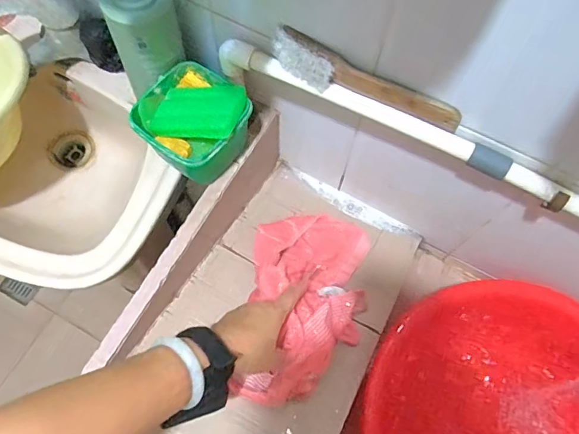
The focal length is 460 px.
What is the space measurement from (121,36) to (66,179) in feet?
1.049

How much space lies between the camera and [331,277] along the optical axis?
650mm

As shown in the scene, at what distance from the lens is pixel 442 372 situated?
2.070 feet

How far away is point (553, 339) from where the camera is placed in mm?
633

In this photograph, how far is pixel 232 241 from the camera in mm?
676

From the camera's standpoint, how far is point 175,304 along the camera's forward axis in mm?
598

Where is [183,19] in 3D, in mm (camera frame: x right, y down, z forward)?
(-122, -227, 530)

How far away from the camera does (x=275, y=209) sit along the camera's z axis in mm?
719

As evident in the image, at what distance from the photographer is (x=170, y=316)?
0.585m

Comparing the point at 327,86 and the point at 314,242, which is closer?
the point at 327,86

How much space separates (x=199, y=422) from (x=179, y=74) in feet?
1.319

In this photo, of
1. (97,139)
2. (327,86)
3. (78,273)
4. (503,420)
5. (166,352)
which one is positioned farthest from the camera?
(97,139)

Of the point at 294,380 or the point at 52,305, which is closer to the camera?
the point at 294,380

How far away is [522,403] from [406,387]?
0.498ft

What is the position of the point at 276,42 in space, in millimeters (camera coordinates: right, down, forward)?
(-13, -180, 476)

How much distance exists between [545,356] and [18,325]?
4.208 ft

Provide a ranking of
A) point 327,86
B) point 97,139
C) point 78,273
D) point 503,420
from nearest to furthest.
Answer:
point 327,86 → point 78,273 → point 503,420 → point 97,139

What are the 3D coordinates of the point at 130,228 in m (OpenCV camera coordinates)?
(-0.199, 0.014, 0.576)

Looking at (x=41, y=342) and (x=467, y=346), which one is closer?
(x=467, y=346)

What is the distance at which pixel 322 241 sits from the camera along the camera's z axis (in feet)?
2.234

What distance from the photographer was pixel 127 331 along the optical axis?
1.701 ft

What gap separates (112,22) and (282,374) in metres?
0.426

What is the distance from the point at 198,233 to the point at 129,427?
278 mm
